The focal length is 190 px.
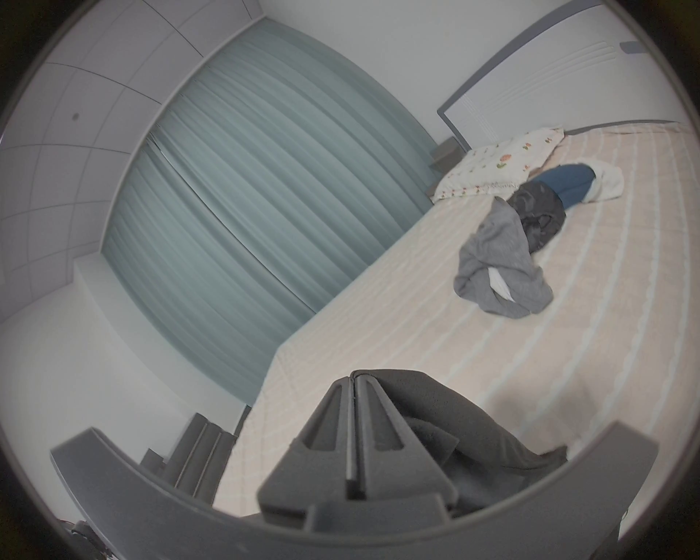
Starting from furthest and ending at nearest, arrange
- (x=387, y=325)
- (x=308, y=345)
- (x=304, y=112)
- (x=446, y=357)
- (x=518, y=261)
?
(x=304, y=112), (x=308, y=345), (x=387, y=325), (x=446, y=357), (x=518, y=261)

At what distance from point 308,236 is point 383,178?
72.7 centimetres

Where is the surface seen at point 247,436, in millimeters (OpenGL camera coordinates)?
(-437, -674, -604)

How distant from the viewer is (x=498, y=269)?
0.300 metres

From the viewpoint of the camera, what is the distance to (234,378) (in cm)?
181.6

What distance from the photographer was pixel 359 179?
131.0 centimetres

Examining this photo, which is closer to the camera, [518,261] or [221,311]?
[518,261]

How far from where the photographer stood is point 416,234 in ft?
3.125

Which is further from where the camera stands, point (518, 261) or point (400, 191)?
point (400, 191)

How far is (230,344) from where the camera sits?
1.673 metres

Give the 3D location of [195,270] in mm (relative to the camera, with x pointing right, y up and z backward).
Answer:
(-1410, 86, -1432)

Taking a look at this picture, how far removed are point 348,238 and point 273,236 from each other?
0.583 m

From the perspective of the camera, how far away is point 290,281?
150.7 cm

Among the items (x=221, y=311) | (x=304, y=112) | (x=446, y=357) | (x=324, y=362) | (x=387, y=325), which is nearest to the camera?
(x=446, y=357)

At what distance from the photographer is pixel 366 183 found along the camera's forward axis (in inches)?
51.99

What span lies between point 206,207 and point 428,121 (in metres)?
1.894

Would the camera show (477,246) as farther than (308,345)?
No

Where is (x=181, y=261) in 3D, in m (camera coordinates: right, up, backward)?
(-1.564, 0.173, -1.398)

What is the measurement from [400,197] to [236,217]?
1.303m

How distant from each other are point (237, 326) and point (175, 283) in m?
0.780

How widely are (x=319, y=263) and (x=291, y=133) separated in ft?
3.441

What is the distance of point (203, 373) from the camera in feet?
5.794

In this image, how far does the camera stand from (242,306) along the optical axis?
1555 mm
